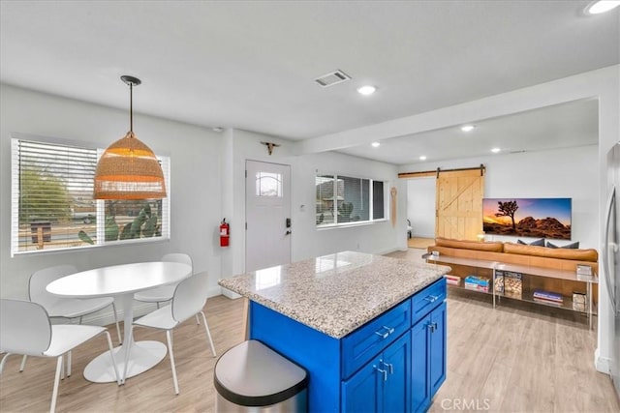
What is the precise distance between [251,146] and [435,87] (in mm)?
2645

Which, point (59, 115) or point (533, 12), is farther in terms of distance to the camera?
point (59, 115)

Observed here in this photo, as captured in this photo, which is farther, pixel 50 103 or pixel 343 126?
pixel 343 126

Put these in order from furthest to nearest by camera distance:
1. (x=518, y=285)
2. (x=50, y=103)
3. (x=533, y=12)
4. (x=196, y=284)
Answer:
(x=518, y=285) > (x=50, y=103) > (x=196, y=284) > (x=533, y=12)

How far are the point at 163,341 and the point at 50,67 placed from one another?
2588mm

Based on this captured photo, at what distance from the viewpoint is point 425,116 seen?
3283 mm

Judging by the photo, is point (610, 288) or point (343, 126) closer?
point (610, 288)

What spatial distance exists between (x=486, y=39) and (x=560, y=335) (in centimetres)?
297

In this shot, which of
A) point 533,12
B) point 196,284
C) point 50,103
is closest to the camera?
point 533,12

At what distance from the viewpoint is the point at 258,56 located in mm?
2068

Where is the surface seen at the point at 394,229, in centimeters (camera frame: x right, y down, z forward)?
(234, 64, 765)

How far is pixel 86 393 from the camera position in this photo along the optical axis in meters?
2.02

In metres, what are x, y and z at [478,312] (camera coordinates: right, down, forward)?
(2.07, 1.31, 3.41)

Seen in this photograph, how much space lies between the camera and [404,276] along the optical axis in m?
1.81

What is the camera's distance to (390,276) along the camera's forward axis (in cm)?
182

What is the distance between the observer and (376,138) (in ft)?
12.3

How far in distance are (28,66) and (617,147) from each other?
4.28 meters

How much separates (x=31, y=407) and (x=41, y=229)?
1.63m

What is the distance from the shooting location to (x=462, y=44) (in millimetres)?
1914

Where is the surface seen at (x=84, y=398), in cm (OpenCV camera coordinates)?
(-160, 137, 196)

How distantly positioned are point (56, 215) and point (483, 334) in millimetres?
4566

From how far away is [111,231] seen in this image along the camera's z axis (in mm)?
3189

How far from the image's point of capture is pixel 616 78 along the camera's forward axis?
2.18 m
